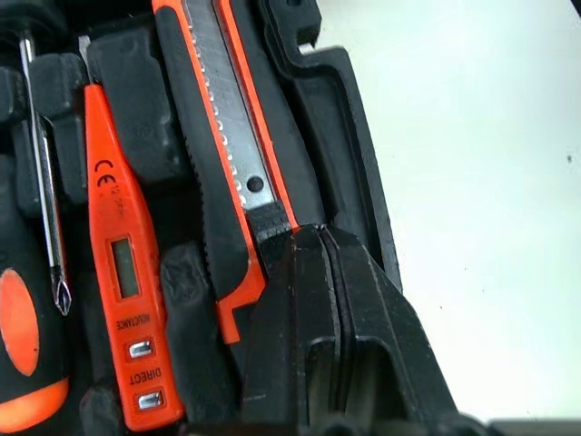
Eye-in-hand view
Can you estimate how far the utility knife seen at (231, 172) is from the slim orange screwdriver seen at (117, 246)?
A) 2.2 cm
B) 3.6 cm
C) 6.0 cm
B)

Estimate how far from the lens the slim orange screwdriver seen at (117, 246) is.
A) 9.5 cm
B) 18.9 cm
A)

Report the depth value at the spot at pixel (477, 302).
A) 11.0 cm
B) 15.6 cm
A)

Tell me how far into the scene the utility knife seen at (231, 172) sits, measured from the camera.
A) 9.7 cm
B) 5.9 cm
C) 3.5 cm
A)

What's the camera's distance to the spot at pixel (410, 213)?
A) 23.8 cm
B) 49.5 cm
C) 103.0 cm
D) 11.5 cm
D)

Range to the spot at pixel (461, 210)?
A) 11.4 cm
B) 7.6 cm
A)

